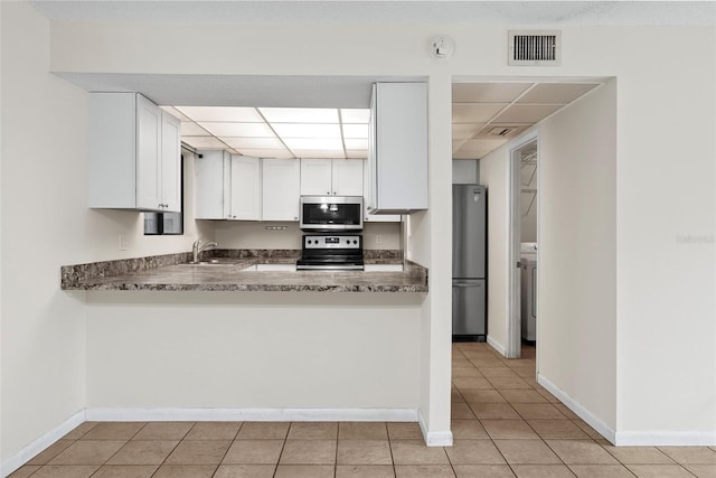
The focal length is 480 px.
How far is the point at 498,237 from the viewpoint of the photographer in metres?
4.84

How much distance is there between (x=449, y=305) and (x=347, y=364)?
790 millimetres

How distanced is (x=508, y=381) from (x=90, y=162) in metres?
3.40

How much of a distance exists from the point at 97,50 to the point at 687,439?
3.89 m

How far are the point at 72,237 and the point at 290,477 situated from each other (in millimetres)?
1825

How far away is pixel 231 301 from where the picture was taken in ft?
9.75

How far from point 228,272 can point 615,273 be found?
2.49 meters

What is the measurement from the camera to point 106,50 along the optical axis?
2.60 metres

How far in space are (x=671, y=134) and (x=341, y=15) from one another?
1905 millimetres

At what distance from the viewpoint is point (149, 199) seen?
3.08 m

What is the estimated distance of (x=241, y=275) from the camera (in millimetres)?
3070

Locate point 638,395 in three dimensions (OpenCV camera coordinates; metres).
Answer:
(1.56, 0.87, 2.64)

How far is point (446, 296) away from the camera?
2.63 meters

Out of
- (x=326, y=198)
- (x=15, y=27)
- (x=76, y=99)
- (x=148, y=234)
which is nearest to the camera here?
(x=15, y=27)

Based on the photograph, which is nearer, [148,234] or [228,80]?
[228,80]

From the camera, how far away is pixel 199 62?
2.60 metres

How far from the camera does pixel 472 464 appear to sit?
244 cm

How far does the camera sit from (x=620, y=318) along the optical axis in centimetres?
262

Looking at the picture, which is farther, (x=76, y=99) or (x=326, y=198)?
(x=326, y=198)

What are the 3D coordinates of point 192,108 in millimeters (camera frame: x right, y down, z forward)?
(-1203, -954, 3467)

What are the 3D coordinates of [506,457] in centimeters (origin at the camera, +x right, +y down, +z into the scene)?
(78, 115, 252)

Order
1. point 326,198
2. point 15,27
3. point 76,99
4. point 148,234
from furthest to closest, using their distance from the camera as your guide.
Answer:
point 326,198
point 148,234
point 76,99
point 15,27

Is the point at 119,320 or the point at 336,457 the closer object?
the point at 336,457
